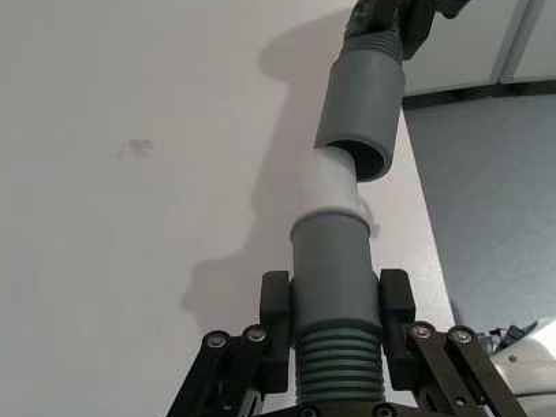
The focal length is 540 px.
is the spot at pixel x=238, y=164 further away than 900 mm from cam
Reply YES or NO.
NO

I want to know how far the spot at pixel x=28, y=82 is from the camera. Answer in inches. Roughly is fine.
17

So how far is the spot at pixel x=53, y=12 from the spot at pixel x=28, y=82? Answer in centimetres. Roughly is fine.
8

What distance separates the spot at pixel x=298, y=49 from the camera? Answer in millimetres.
446

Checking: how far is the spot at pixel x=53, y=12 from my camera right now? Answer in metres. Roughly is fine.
0.47

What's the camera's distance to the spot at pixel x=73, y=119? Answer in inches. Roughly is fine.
16

